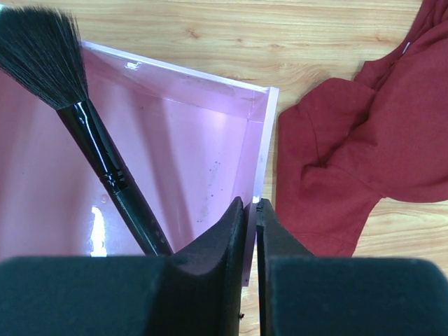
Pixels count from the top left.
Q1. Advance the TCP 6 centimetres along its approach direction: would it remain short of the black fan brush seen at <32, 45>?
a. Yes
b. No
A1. b.

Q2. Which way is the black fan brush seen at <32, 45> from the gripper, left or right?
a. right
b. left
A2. b.

